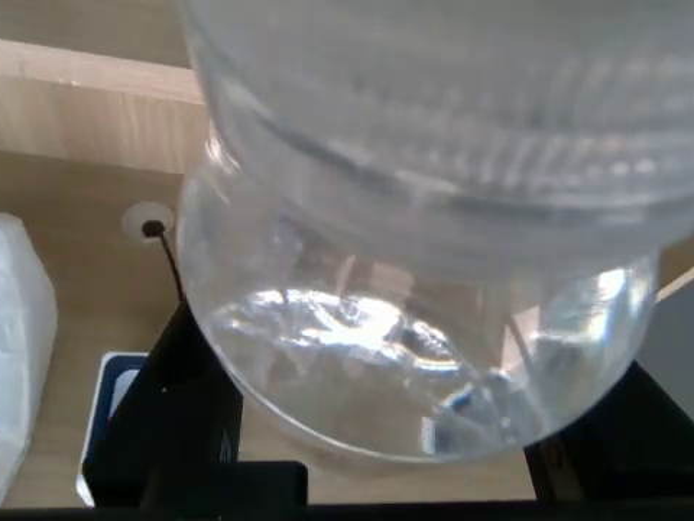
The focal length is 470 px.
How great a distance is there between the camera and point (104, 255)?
1.514 feet

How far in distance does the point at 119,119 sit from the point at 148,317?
212 millimetres

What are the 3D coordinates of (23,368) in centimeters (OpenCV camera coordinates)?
(-23.3, 7.8, 32.9)

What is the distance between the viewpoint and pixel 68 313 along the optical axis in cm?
42.7

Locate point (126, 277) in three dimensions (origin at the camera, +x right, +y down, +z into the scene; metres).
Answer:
(-0.215, 0.016, 0.453)

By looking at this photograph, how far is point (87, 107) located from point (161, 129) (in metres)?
0.075

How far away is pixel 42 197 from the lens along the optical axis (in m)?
0.487

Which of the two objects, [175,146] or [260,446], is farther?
[175,146]

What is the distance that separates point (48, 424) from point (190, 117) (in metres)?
0.314

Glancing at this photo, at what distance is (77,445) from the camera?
1.281 ft

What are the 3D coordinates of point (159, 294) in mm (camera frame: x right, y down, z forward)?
(-181, 33, 449)

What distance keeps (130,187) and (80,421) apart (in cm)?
25.1

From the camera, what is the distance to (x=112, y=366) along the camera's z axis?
1.169 feet

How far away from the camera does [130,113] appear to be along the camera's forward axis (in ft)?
1.557

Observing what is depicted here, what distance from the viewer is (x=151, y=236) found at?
0.483 metres

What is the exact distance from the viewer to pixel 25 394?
327mm

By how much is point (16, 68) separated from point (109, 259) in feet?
0.765

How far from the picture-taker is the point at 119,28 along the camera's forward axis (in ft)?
0.890

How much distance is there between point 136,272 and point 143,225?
5.9 cm
